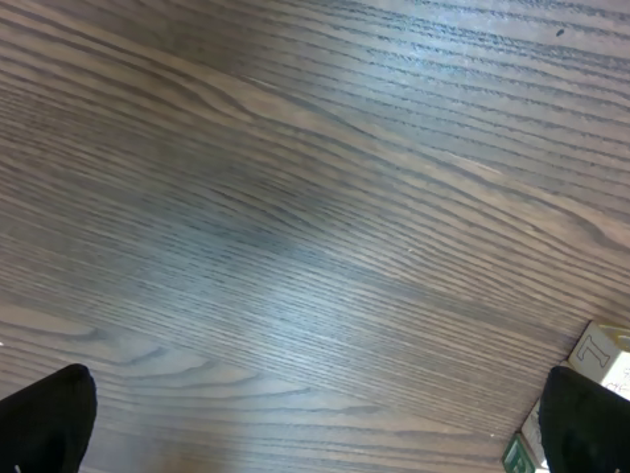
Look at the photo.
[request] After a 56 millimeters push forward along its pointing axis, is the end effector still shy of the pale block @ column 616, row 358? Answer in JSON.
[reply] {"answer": true}
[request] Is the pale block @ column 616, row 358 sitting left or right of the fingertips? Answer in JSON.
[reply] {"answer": "right"}
